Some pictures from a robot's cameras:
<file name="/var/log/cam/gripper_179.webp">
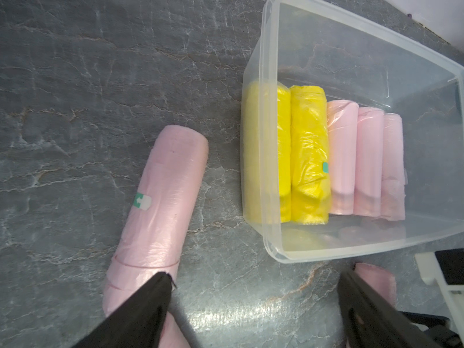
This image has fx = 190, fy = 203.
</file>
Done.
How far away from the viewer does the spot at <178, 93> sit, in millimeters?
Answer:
212
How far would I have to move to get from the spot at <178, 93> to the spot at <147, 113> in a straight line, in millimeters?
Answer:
37
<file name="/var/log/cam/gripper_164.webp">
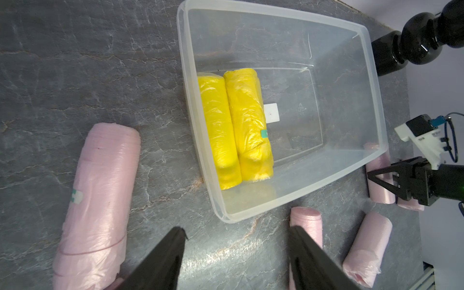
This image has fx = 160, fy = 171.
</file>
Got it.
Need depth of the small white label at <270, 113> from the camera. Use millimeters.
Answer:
283
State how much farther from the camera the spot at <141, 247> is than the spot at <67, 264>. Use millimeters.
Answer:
62
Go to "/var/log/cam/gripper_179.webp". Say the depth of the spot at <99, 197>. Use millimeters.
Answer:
189
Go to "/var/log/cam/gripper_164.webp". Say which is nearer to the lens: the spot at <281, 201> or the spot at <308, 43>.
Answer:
spot at <281, 201>
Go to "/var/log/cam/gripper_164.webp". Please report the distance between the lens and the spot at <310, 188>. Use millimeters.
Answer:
192
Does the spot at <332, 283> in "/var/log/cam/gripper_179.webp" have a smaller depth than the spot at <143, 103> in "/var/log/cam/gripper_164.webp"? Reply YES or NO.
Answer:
NO
